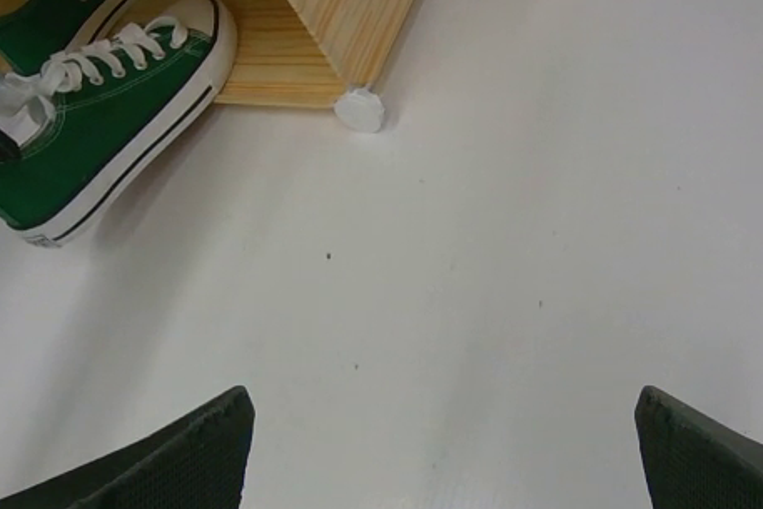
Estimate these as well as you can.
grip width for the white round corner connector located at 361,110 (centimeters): 3.4
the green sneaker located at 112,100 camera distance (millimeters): 488
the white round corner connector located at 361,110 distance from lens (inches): 18.4
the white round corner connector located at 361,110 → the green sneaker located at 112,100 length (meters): 0.193
